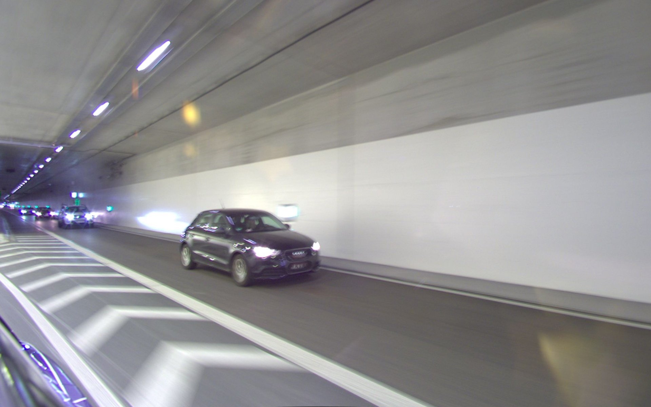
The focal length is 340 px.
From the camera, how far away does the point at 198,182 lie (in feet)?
52.3

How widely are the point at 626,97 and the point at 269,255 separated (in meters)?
6.47

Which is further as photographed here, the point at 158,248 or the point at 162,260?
the point at 158,248

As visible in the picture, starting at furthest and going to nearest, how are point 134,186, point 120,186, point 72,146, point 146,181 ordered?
point 120,186
point 134,186
point 146,181
point 72,146

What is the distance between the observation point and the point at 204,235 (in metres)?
7.30

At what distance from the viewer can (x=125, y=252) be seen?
13.1m

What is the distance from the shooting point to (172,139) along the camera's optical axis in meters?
16.2

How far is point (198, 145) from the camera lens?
16.0 m

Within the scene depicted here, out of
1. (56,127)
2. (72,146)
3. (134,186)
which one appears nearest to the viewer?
(56,127)

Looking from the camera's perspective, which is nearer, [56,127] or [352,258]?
[352,258]

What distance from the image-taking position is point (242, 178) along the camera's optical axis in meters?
13.0

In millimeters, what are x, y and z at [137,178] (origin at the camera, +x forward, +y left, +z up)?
(23091, 12496, 1550)

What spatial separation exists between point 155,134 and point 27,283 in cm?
919

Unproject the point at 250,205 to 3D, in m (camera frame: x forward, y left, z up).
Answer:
(12.55, 2.62, -0.10)

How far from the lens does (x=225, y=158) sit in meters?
14.0

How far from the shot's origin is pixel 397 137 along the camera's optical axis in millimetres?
7957

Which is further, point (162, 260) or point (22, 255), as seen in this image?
point (22, 255)

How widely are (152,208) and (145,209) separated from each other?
130 cm

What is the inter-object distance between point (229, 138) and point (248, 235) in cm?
750

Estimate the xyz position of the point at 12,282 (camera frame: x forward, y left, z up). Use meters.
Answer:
(7.76, 7.06, -1.78)

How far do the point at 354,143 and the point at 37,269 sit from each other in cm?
940

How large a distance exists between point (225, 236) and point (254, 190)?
5131 mm

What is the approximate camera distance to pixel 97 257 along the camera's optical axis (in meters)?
11.6
